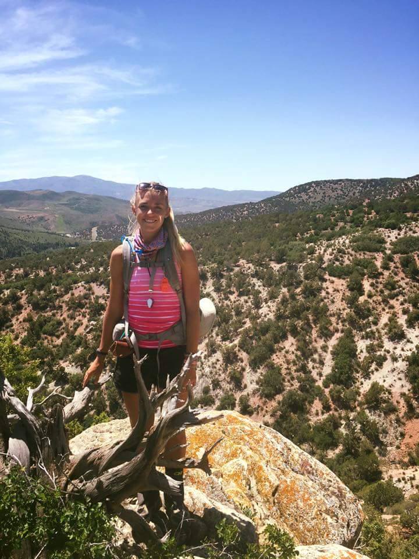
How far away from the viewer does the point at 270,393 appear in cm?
2283

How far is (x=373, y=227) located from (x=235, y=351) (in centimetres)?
2342

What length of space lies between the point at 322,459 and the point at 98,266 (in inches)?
1577

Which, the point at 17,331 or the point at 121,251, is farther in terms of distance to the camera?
the point at 17,331

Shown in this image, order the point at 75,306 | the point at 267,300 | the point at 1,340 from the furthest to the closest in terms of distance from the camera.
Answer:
the point at 75,306 > the point at 267,300 > the point at 1,340

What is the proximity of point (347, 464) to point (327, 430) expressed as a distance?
274cm

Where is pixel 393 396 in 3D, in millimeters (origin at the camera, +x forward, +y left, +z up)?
(19641, -11724, -7451)

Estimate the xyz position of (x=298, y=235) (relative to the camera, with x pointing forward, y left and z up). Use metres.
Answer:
(43.66, -12.60, 6.24)

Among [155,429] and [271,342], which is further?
[271,342]

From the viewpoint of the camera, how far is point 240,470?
17.2 ft

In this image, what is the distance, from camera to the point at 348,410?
20266 mm

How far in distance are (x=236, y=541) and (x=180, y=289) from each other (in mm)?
2974

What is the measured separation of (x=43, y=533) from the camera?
6.61ft

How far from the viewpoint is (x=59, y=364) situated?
2903cm

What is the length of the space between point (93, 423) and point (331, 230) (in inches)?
1481

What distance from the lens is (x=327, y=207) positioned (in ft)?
196

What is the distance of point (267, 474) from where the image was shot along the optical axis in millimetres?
5348

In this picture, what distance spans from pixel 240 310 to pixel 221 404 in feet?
33.3

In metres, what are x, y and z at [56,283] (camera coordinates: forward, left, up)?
(42.41, 21.14, -0.60)

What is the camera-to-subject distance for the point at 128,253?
110 inches

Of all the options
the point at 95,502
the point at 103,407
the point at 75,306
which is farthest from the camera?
the point at 75,306

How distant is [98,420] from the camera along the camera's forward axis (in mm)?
15633

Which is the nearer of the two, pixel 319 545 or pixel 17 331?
pixel 319 545
